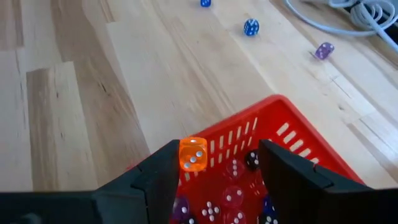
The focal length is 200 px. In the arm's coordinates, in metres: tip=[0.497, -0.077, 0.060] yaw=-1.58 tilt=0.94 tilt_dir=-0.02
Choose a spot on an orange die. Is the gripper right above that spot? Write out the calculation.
Orange die: at (193, 154)
Going straight down, the gripper lands at: (215, 175)
Error right in the picture ≈ -0.015 m
Error up in the picture ≈ -0.008 m, after correcting for the viewing angle (in raw pixels, the point is above the landing spot)
Picture right, in the arm's axes = (cos(yaw), sin(yaw)) = (cos(-1.58), sin(-1.58)) = (-0.009, -1.000)
Picture up, in the arm's axes = (-sin(yaw), cos(yaw)) = (1.000, -0.009)
Move = error right × picture right + error up × picture up = -0.015 × (-0.009, -1.000) + (-0.008) × (1.000, -0.009) = (-0.008, 0.015) m
New position = tip + move = (0.497, -0.077) + (-0.008, 0.015) = (0.489, -0.062) m
Length of the move = √((-0.008)² + 0.015²) = 0.017 m
Lined up (within 0.02 m)? 0.017 < 0.02, so yes
